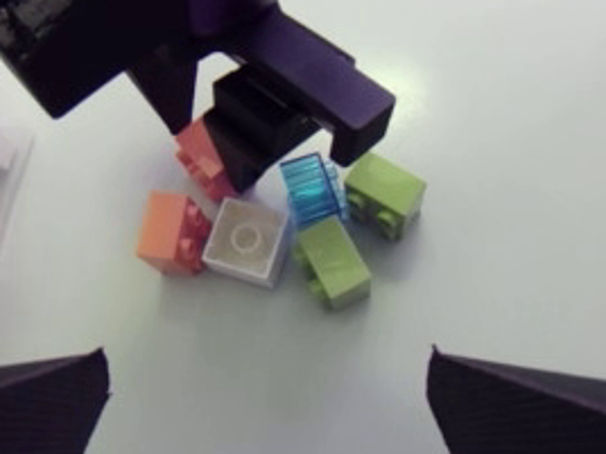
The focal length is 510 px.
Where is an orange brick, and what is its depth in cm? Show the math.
Location: (175, 224)
Endpoints: (166, 271), (182, 194)
Apparent size = √((182 - 166)² + (271 - 194)²) = 79 px
Real size ≈ 3.6 cm
Distance from the camera = focal length × real size / apparent size = 510 × 3.6 / 79 = 23.2 cm
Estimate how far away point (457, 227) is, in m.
0.234
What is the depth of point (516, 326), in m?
0.213
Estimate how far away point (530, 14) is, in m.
0.266
